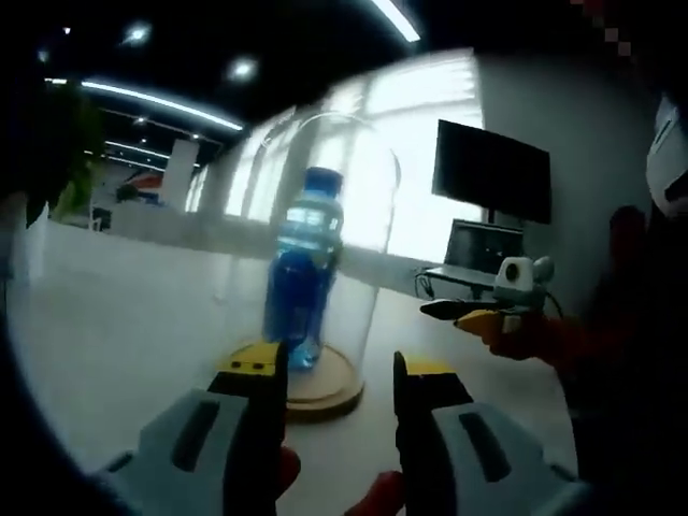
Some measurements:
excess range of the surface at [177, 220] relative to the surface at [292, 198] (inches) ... 23.2
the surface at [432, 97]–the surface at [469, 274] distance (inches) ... 57.7
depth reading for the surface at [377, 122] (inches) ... 70.5
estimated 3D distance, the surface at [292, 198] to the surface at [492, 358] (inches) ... 17.0
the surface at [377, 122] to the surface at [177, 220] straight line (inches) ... 68.8
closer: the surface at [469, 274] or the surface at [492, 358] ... surface at [492, 358]
